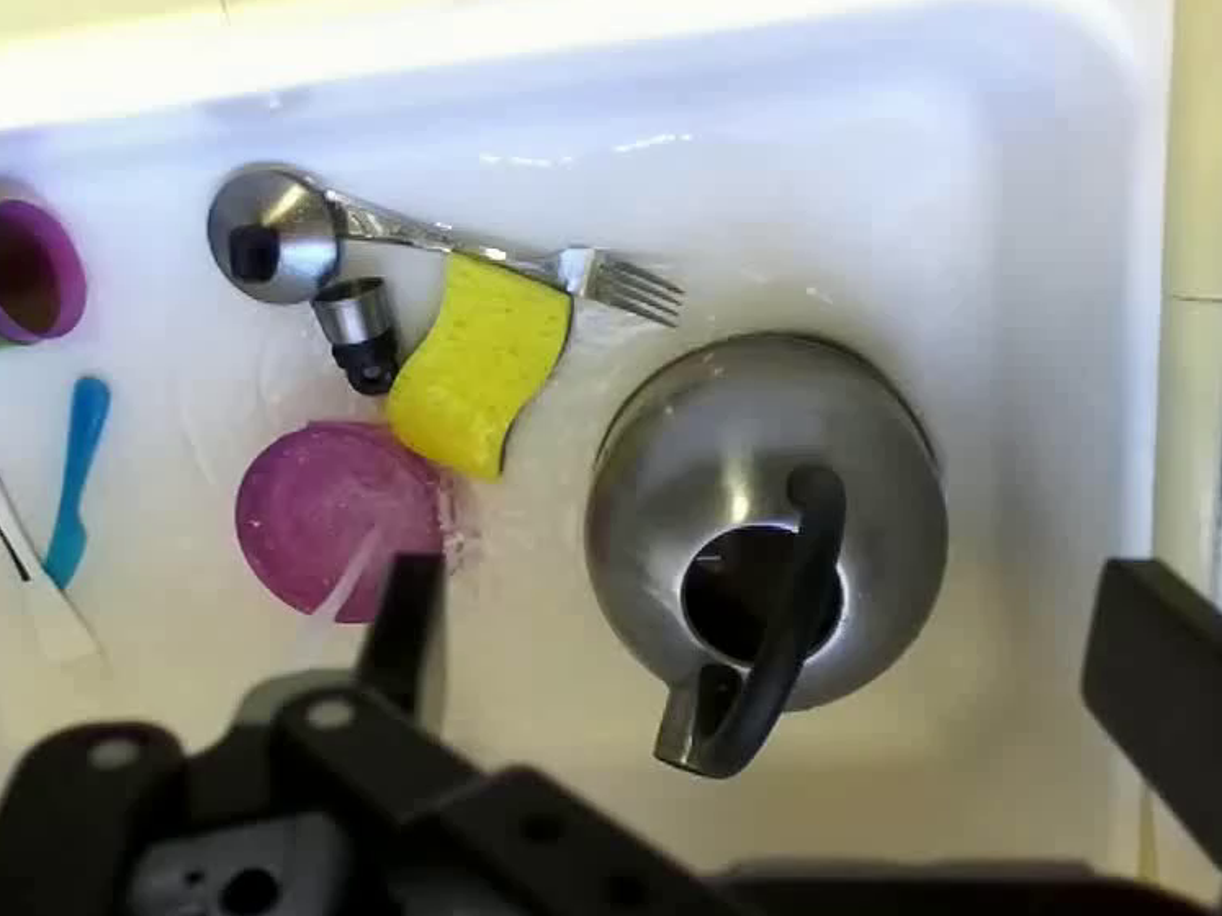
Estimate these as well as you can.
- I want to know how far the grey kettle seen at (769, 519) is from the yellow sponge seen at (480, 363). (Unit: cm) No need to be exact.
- Around 19 cm, point to point.
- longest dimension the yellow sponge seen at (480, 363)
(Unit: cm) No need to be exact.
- Estimated 12 cm.
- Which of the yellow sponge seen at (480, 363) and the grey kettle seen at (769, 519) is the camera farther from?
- I think the yellow sponge.
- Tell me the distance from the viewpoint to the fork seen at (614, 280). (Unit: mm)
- The camera is 635 mm from the fork seen at (614, 280).
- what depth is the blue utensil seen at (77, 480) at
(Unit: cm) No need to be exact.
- Close to 74 cm.
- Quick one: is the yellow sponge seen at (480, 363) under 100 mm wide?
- Yes
